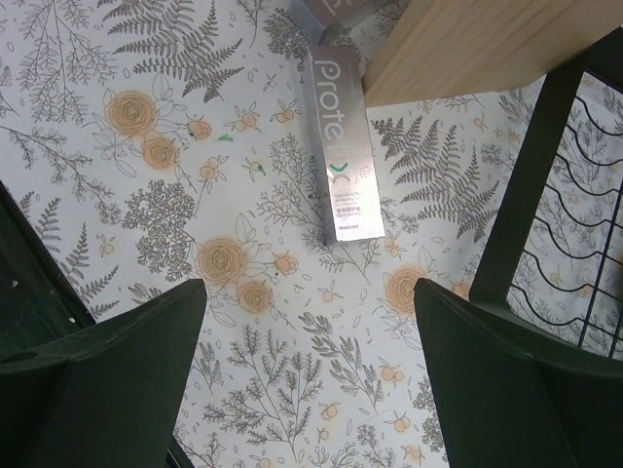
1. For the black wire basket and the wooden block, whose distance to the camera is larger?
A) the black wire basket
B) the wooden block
A)
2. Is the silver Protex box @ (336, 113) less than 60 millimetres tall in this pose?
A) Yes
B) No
A)
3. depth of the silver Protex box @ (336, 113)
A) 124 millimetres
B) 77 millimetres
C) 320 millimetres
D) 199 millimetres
C)
